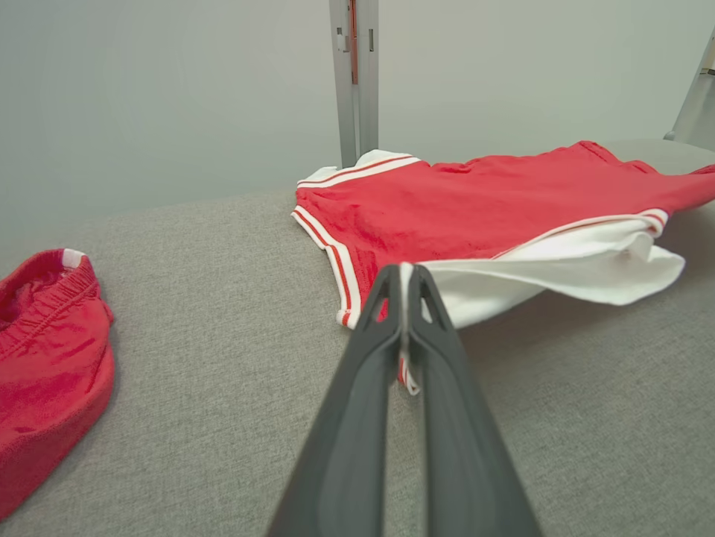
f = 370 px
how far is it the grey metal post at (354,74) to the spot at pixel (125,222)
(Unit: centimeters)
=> approx. 47.4 centimeters
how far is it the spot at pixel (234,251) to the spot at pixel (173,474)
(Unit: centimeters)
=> approx. 17.8 centimeters
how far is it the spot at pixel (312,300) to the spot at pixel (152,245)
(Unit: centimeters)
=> approx. 17.2 centimeters
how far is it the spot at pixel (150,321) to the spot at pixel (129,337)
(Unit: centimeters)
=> approx. 1.5 centimeters
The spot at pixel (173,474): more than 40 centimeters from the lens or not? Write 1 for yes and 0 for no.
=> 0
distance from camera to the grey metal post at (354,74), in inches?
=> approx. 26.1 inches
